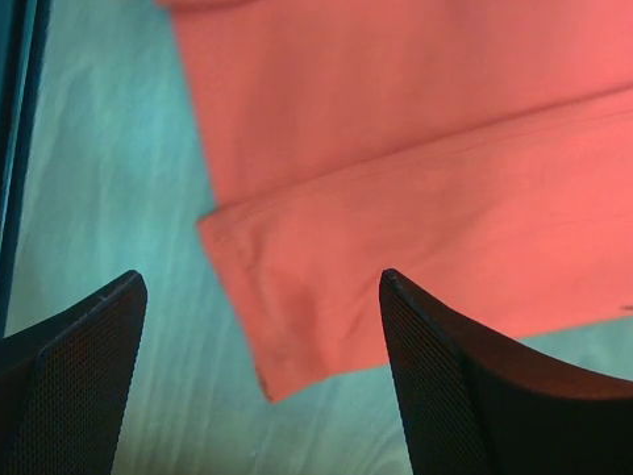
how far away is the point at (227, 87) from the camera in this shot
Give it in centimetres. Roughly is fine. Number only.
20

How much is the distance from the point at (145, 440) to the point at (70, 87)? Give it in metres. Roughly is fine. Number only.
0.16

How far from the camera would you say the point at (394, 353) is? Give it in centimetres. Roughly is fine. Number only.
14

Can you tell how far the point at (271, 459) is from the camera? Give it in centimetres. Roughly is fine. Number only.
25

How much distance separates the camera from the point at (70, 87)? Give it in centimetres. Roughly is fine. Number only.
19

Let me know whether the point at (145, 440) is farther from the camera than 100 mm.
yes

